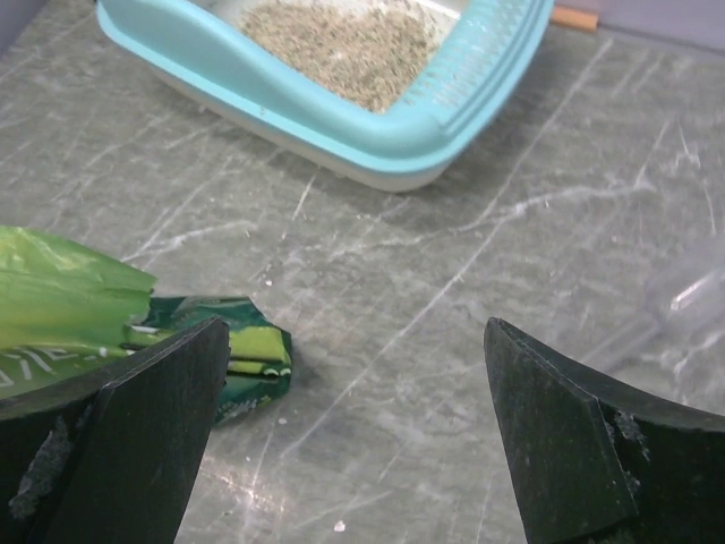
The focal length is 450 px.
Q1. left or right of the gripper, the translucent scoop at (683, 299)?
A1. The translucent scoop at (683, 299)? right.

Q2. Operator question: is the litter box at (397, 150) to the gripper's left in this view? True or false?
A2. false

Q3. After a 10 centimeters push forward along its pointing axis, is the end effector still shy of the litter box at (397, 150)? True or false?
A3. true

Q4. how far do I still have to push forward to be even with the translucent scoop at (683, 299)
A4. Still 18.0 centimeters.

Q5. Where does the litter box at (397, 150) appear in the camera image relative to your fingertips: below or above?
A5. In the camera image, the litter box at (397, 150) is above the fingertips.

